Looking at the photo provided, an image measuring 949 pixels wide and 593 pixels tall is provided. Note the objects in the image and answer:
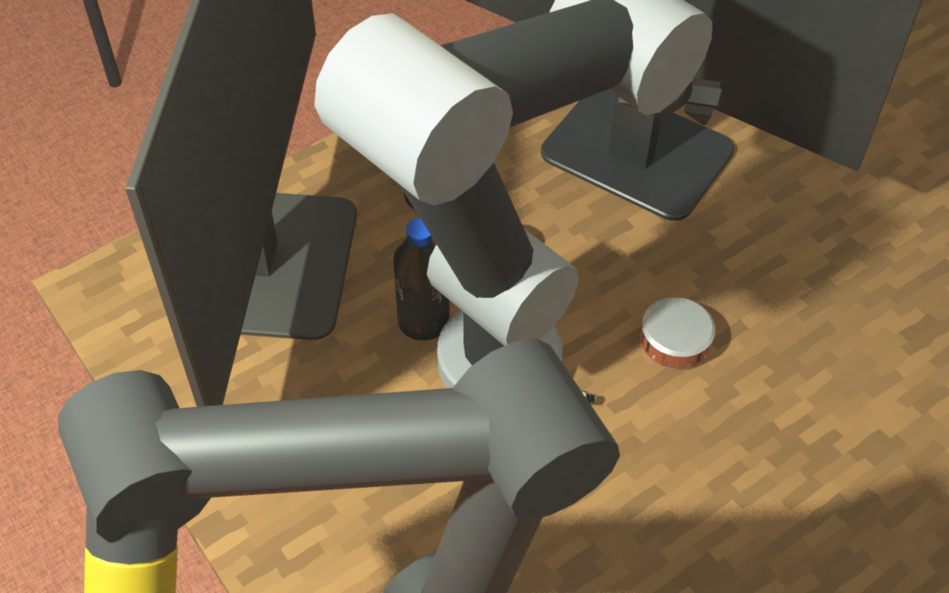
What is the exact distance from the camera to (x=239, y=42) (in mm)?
1240

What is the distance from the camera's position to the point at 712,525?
52.11 inches

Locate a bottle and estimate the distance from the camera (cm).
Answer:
(417, 287), 138.4 cm

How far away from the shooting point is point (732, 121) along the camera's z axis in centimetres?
168.7

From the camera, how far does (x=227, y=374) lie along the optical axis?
130.2 centimetres

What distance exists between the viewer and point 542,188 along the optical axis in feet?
5.287

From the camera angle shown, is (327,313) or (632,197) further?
(632,197)

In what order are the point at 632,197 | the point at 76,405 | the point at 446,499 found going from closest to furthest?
1. the point at 76,405
2. the point at 446,499
3. the point at 632,197

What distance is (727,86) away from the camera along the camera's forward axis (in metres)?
1.475

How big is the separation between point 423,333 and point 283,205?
0.273m

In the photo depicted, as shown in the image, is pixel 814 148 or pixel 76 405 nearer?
pixel 76 405

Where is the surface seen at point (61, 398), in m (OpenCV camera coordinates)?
(-0.746, 0.184, 2.239)

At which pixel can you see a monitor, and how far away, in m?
(230, 189), 1.253 m

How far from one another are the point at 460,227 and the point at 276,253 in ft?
1.566

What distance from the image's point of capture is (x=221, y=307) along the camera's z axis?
1252mm

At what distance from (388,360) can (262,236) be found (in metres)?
0.204

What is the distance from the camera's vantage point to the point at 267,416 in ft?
2.884

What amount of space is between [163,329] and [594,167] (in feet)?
1.921

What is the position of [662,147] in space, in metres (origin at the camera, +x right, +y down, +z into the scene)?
(0.249, -0.197, 1.643)
